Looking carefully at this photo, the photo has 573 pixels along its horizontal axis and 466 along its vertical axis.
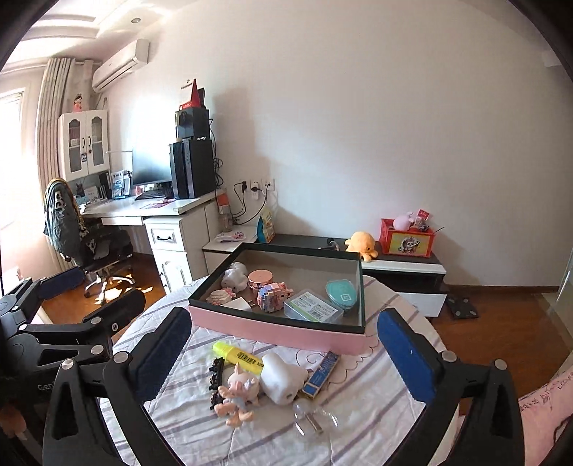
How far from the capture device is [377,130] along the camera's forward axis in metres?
1.229

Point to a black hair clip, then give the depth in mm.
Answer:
[216,375], 247 mm

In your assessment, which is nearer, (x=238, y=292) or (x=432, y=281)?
(x=238, y=292)

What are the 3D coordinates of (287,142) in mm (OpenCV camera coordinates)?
(10, -593, 1381)

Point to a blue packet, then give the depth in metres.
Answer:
[320, 370], 0.253 metres

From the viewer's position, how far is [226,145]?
1.472 meters

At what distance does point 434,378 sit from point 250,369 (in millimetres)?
267

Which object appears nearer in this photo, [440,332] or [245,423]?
[245,423]

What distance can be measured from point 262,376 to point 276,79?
62.19 inches

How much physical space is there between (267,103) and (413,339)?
5.086 ft

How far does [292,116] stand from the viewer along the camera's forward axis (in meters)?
1.314

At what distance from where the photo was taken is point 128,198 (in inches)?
63.89

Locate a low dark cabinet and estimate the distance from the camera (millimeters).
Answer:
[403, 263], 1158 millimeters

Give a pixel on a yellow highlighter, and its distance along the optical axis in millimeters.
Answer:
(238, 355), 276 millimeters

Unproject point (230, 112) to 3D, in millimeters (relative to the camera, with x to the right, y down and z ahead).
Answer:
(-391, -855, 1381)

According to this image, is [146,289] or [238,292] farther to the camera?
[146,289]

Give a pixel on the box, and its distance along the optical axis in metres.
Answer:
[272,332], 0.306 metres

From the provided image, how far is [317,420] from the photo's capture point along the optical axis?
186 mm

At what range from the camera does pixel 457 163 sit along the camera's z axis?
1.144 m

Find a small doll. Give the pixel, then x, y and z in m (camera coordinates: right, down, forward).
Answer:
(238, 393), at (-0.055, 0.184, 0.204)

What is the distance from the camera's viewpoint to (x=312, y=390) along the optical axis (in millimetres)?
226

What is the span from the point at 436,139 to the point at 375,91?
0.508 m

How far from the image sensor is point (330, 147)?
133.4 cm
